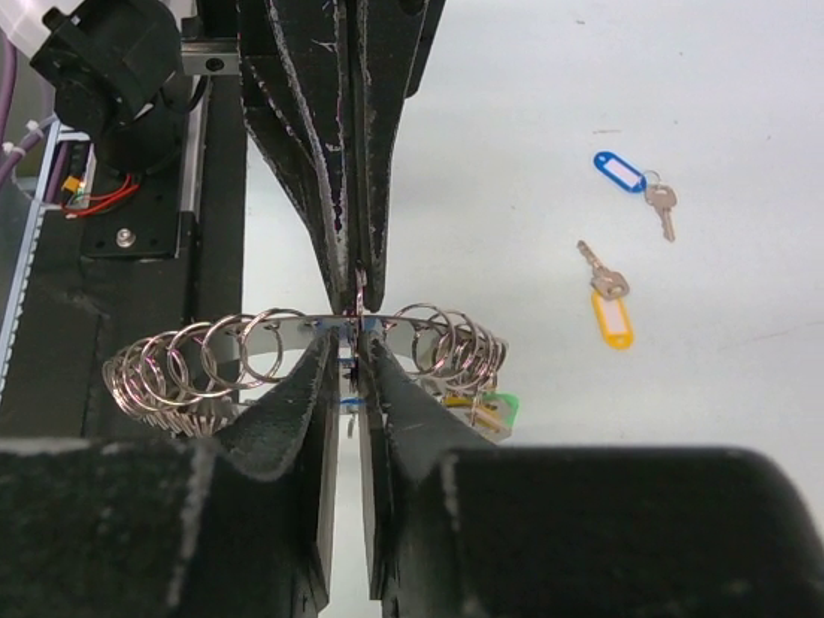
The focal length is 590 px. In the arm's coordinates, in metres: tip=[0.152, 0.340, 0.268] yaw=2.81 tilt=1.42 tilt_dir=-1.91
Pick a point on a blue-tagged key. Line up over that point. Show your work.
Blue-tagged key: pixel (630, 178)
Where the gripper would land: (347, 347)
Gap right in the picture ≈ 0.238 m
Gap up in the picture ≈ 0.253 m
Picture right, in the arm's axes = (cos(yaw), sin(yaw)) = (cos(2.81), sin(2.81)) = (-0.946, 0.326)
Picture up, in the arm's axes = (-sin(yaw), cos(yaw)) = (-0.326, -0.946)
Move = gap right × picture right + gap up × picture up = 0.238 × (-0.946, 0.326) + 0.253 × (-0.326, -0.946) = (-0.308, -0.162) m
New position = tip + move = (0.152, 0.340) + (-0.308, -0.162) = (-0.156, 0.178) m
Distance to move = √((-0.308)² + (-0.162)²) = 0.348 m
Lined up to begin with (within 0.02 m)? 0.348 ≥ 0.02, so no
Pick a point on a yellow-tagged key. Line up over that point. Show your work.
Yellow-tagged key: pixel (609, 312)
Where the gripper would land: (347, 347)
Gap right in the picture ≈ 0.196 m
Gap up in the picture ≈ 0.132 m
Picture right, in the arm's axes = (cos(yaw), sin(yaw)) = (cos(2.81), sin(2.81)) = (-0.946, 0.326)
Picture up, in the arm's axes = (-sin(yaw), cos(yaw)) = (-0.326, -0.946)
Move = gap right × picture right + gap up × picture up = 0.196 × (-0.946, 0.326) + 0.132 × (-0.326, -0.946) = (-0.228, -0.061) m
New position = tip + move = (0.152, 0.340) + (-0.228, -0.061) = (-0.076, 0.279) m
Distance to move = √((-0.228)² + (-0.061)²) = 0.236 m
Lined up to begin with (within 0.02 m)? 0.236 ≥ 0.02, so no
